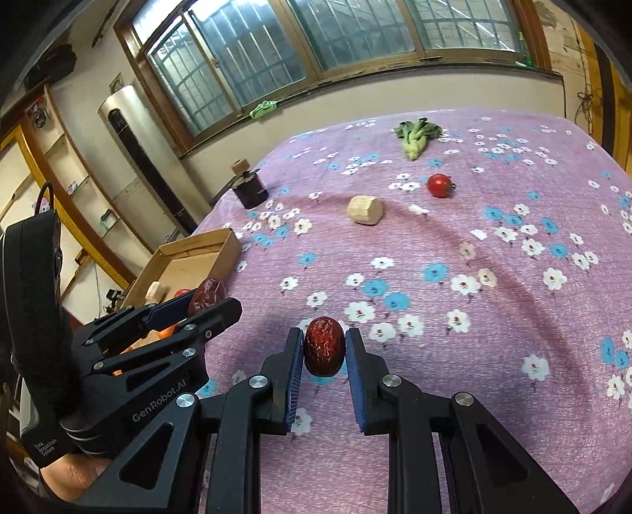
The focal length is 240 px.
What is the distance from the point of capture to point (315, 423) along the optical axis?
15.4 cm

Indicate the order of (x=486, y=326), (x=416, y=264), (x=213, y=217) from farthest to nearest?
(x=213, y=217) → (x=416, y=264) → (x=486, y=326)

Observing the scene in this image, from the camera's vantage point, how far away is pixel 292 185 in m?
0.44

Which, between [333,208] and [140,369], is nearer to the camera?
[140,369]

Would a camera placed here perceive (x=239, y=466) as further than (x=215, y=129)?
No

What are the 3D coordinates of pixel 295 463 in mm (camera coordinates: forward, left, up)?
(136, 20, -139)

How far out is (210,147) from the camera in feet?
5.22

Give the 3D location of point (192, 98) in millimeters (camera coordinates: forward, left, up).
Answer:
(1475, 1130, 1507)

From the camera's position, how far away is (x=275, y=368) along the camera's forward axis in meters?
0.09

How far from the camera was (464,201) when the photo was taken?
24.3 centimetres

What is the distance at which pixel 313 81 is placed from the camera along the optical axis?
1.12 meters

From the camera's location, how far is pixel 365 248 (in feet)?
0.84

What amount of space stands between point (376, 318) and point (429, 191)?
187 millimetres

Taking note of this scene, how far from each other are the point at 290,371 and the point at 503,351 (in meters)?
0.15

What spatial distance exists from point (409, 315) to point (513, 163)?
1.010ft

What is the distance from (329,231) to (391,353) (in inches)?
6.77

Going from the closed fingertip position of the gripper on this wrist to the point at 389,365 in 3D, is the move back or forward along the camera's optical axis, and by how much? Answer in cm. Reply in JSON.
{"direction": "forward", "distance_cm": 3.6}

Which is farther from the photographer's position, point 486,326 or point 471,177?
point 471,177

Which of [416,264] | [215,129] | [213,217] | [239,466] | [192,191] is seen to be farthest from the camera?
[192,191]

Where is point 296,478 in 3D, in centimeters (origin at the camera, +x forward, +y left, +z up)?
(12.7, 1.9, -14.7)

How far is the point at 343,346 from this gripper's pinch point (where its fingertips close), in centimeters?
2.0

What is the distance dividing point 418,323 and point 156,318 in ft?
0.66

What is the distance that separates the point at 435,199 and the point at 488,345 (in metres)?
0.19

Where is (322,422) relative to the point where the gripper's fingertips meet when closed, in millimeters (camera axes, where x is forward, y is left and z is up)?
(24, 1, -73)

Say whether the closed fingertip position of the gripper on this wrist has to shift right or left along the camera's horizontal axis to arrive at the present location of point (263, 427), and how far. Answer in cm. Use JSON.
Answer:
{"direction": "left", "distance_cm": 1.9}

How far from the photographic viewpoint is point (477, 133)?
0.35m

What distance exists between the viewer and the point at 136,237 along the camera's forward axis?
1.57 metres
